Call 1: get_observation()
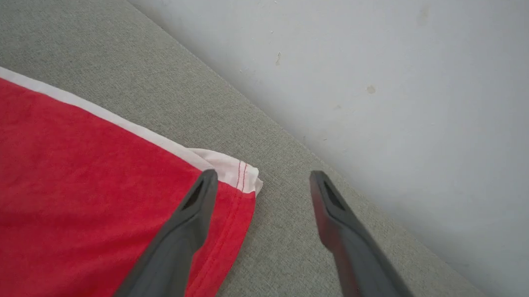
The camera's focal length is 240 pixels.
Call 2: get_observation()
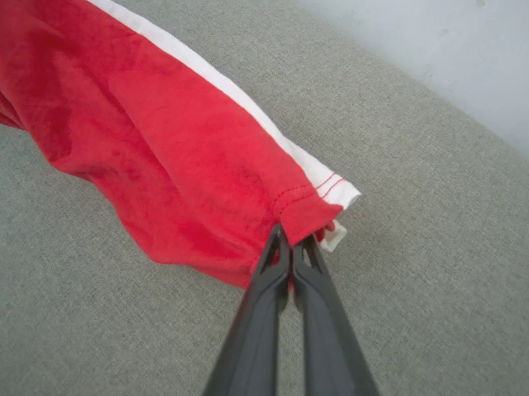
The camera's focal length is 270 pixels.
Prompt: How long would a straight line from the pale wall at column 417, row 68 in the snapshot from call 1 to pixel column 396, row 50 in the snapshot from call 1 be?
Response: 2.7 cm

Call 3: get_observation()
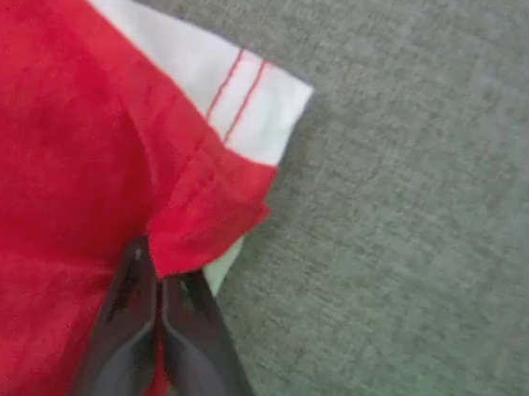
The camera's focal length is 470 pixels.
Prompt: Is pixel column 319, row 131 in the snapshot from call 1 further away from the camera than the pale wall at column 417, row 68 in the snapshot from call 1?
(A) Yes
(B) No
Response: (A)

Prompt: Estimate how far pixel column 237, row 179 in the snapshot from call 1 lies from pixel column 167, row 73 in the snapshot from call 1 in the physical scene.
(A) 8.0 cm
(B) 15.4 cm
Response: (B)

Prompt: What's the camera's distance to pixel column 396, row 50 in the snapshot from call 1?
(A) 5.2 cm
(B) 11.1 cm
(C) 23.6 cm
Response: (C)

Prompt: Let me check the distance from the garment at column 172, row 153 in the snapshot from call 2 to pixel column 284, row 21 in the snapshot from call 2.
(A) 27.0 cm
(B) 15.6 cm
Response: (A)

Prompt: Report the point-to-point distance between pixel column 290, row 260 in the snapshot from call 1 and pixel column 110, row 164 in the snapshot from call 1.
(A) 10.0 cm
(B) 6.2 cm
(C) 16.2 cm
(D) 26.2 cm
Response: (C)

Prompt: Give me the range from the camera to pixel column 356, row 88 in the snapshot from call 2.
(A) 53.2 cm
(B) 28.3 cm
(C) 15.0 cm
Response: (B)

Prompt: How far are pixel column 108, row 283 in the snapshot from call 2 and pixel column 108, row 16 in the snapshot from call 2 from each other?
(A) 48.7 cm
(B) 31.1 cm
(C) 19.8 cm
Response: (C)

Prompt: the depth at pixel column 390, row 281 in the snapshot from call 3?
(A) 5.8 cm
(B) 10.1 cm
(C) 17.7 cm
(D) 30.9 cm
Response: (B)

